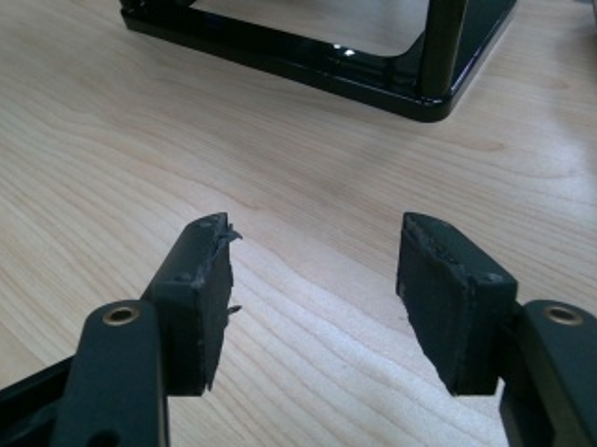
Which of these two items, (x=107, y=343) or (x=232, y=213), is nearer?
(x=107, y=343)

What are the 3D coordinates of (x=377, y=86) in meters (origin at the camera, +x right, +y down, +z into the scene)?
(0.044, -0.077, 0.228)

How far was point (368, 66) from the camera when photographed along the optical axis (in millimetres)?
238

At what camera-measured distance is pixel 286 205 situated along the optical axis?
20.7 cm

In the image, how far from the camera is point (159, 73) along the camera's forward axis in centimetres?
28.4

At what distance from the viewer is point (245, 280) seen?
187 millimetres

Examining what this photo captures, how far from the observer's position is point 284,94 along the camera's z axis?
9.98 inches

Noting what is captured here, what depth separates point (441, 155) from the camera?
8.31 inches

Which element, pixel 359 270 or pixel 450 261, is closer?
pixel 450 261

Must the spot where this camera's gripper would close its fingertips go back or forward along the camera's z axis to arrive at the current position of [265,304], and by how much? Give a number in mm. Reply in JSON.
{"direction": "forward", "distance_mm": 67}

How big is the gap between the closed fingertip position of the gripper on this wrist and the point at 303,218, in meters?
0.09

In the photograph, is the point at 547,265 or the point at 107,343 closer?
the point at 107,343

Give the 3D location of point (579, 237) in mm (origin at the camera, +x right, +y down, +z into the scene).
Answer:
(120, 6, 177)

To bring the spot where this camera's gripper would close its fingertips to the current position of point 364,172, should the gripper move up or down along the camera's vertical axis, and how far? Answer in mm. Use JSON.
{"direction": "up", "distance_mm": 33}

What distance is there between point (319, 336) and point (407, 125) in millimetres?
126

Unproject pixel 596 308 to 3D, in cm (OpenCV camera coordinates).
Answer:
(11.5, 3.3, 16.1)

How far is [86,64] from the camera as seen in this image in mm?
304

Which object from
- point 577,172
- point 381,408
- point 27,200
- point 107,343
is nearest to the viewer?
point 107,343

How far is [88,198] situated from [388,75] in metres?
0.18

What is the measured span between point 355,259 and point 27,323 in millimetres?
160

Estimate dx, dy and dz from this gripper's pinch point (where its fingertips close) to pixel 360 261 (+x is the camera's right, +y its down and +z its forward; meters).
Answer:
(0.024, 0.011, 0.072)

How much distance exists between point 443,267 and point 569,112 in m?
0.19

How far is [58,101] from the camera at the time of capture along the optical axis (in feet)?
0.93

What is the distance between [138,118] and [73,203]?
7.1 centimetres

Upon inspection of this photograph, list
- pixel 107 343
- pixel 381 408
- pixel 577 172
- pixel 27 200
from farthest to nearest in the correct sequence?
1. pixel 27 200
2. pixel 577 172
3. pixel 381 408
4. pixel 107 343

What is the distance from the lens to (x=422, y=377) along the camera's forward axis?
0.15 m

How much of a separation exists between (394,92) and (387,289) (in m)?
0.11
